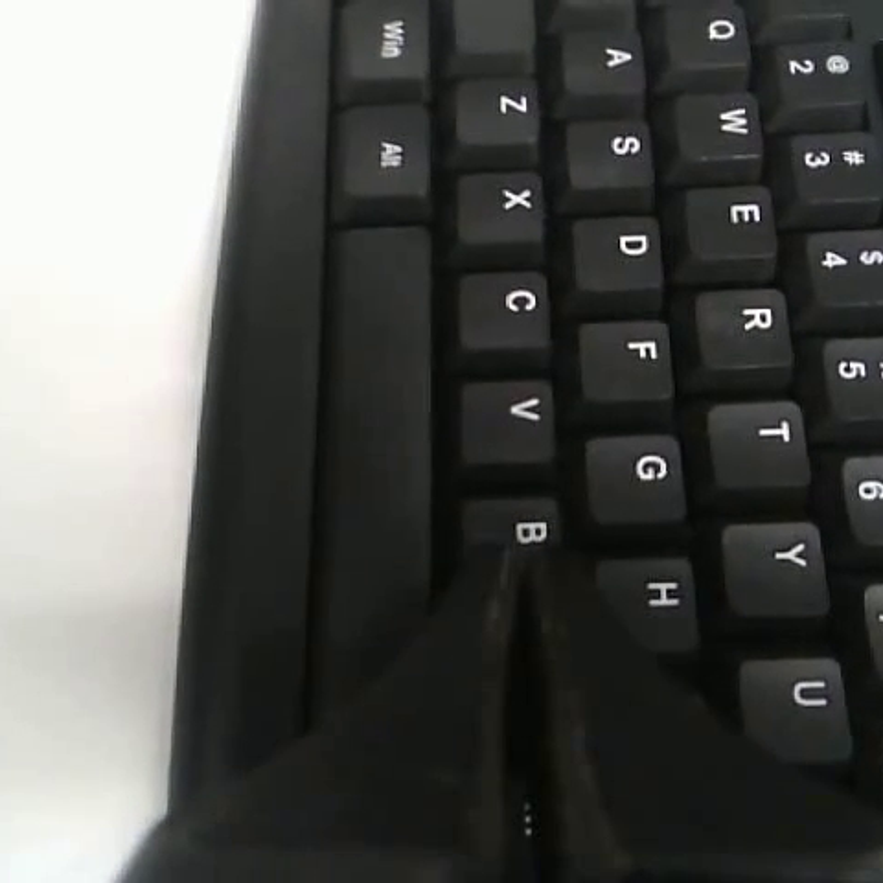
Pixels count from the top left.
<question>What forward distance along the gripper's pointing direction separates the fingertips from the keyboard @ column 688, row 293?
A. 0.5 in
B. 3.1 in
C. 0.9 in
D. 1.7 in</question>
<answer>D</answer>
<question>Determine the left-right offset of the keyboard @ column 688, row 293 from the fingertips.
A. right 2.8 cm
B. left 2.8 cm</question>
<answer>A</answer>
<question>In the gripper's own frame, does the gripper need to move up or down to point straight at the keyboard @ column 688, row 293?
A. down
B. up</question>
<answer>B</answer>
